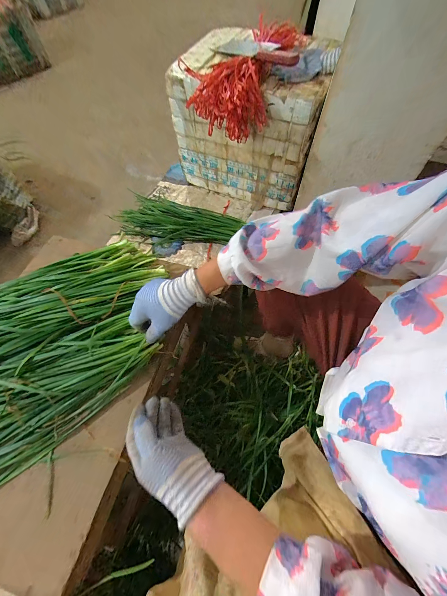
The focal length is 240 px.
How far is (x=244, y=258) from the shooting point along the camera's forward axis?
347 mm

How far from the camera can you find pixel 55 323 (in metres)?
0.448

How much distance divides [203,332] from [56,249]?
1.724 feet

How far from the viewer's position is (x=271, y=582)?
0.223m

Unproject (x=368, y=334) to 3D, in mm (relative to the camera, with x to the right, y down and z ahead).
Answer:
(174, 44, 288)

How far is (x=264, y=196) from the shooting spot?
820 millimetres

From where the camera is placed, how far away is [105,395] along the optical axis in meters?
0.433

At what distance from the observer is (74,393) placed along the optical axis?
419 millimetres

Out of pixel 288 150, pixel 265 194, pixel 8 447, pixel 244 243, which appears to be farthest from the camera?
pixel 265 194

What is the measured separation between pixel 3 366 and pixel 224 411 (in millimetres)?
501

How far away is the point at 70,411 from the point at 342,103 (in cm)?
83.7

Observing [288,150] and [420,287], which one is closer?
[420,287]

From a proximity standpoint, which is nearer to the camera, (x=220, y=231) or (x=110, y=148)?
(x=220, y=231)

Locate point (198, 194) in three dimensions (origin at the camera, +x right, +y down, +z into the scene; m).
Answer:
(-0.089, -0.380, 0.884)

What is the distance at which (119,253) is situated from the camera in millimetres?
559

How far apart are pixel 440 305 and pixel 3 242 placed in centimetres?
160.4

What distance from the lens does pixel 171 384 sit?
0.832m

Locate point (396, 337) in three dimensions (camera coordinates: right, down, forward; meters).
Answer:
(0.183, 0.042, 0.254)

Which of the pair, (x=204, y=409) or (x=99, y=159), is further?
(x=99, y=159)

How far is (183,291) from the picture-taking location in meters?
0.367

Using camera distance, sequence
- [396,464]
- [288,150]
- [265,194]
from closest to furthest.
[396,464] → [288,150] → [265,194]

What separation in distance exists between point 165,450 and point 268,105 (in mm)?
735

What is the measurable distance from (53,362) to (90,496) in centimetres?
22.1
